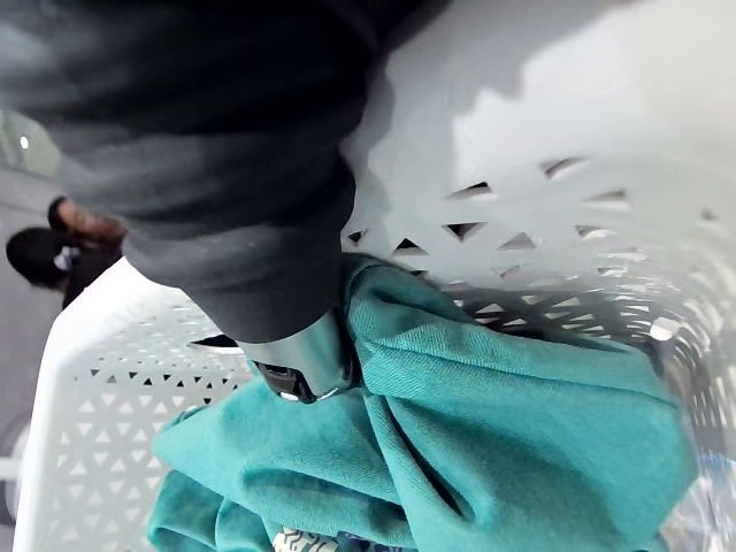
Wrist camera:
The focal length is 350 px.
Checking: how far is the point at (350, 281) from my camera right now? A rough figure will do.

about 81 mm

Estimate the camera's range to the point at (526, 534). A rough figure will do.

about 79 mm

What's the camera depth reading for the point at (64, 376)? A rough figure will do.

about 165 mm

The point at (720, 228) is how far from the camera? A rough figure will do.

about 61 mm

